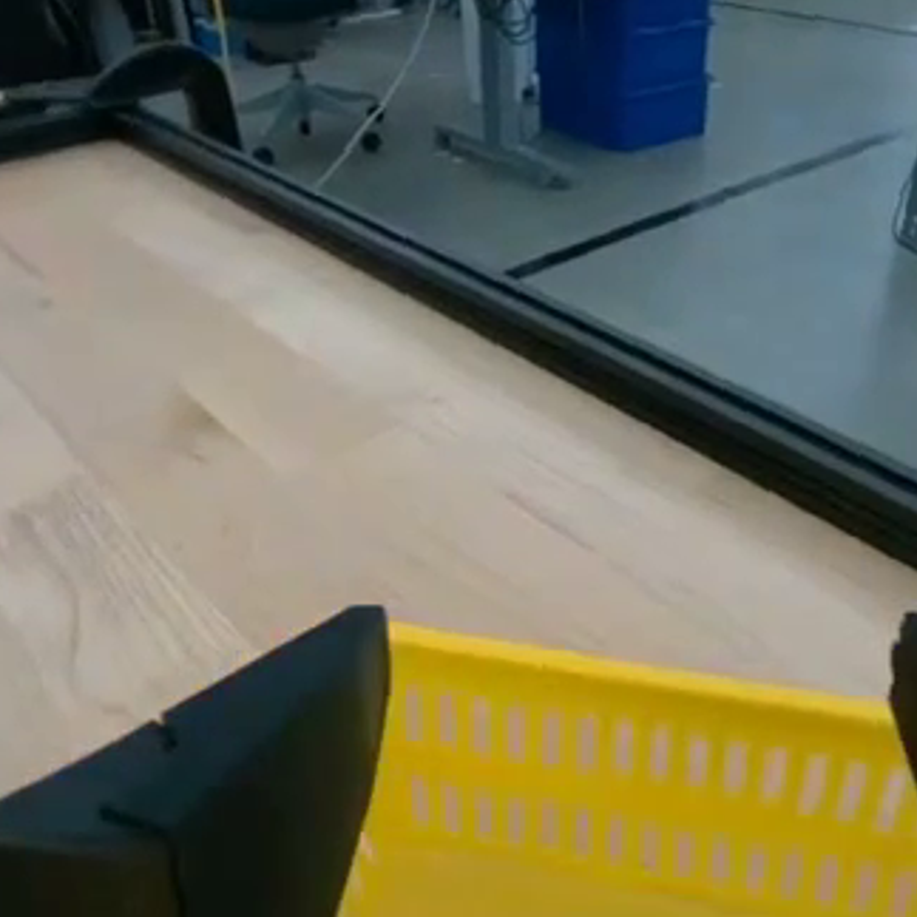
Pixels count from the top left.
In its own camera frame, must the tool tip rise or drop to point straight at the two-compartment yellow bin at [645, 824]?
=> down
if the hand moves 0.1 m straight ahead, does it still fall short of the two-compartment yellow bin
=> no
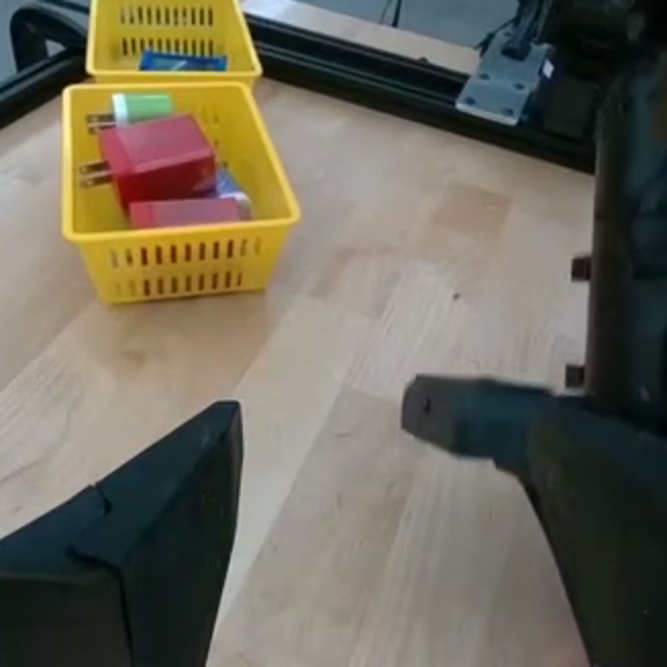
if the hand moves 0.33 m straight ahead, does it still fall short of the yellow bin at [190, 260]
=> no
